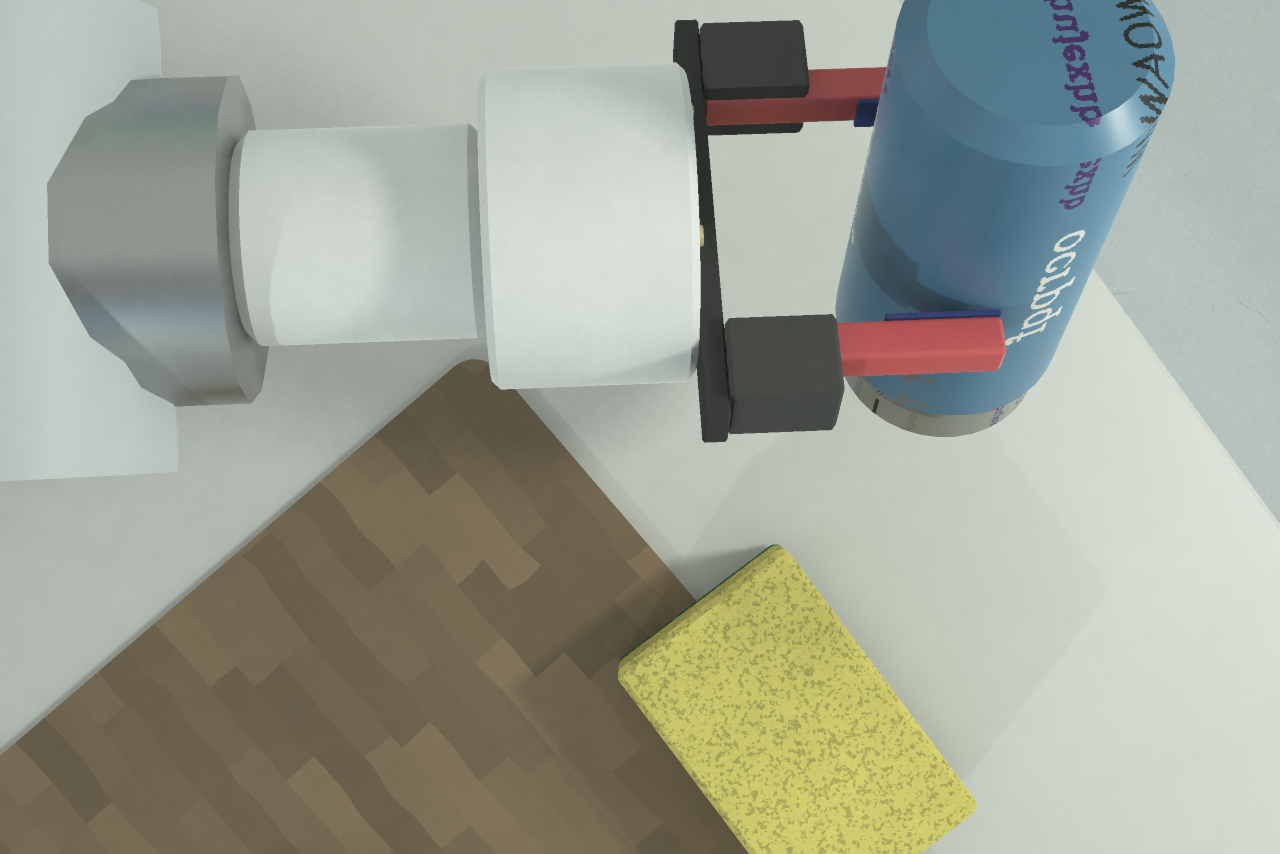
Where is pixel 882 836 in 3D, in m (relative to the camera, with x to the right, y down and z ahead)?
(0.075, 0.127, 0.593)

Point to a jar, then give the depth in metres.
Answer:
(997, 182), 0.407 metres

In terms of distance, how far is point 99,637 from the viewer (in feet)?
2.060

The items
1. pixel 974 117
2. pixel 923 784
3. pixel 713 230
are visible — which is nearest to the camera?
pixel 974 117

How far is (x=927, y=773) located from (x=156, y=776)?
0.249 metres

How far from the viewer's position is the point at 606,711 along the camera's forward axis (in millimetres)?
625

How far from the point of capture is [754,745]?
0.593 meters

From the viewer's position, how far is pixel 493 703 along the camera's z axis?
62.5 cm

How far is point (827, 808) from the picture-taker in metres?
0.593

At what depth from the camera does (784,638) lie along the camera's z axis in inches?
23.35

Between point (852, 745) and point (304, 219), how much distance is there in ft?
0.842

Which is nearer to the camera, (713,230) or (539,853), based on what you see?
(713,230)

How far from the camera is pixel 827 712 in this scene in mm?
593

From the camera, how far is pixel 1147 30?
0.408 m

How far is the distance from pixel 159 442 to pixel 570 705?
21.4 cm

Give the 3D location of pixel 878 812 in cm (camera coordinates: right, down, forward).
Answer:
(7.4, 12.0, 59.3)

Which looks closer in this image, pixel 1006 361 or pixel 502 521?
pixel 1006 361

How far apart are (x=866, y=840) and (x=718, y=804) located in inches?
1.86
